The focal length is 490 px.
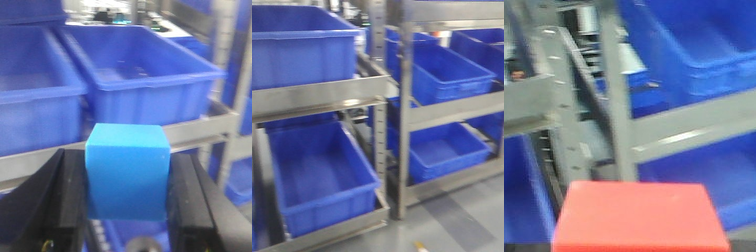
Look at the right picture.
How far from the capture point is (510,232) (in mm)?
1255

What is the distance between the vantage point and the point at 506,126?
84.1 centimetres

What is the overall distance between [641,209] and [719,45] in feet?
4.221

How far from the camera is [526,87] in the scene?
0.788m

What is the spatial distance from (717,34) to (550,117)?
2.316ft

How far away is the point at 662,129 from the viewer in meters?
1.056

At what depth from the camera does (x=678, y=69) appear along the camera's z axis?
1.098 meters

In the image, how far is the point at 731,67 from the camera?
108.2 cm

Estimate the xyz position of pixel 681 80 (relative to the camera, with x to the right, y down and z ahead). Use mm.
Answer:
(116, -102, 1104)

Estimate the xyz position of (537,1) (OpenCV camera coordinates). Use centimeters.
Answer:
(-14.2, -19.1, 77.1)

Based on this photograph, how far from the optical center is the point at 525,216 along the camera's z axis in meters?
1.280

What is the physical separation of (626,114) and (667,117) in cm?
11.5

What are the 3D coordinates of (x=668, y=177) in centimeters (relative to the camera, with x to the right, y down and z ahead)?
(11.6, 15.4, 146.4)

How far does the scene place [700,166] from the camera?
153.5 centimetres

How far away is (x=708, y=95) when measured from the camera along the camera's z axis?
1.115 metres

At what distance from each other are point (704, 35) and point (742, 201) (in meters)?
0.472

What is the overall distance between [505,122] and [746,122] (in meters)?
0.548
